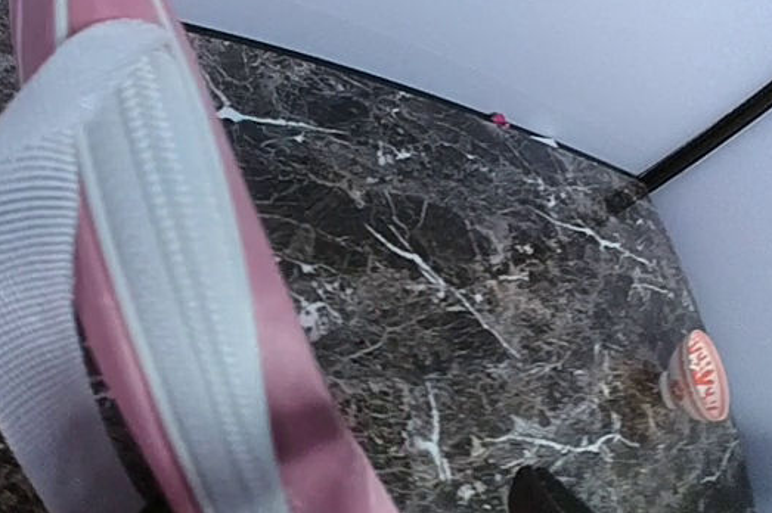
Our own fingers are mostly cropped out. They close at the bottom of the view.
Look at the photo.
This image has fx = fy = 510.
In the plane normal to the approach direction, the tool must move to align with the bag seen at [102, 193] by 3.7 cm left and 6.5 cm up.
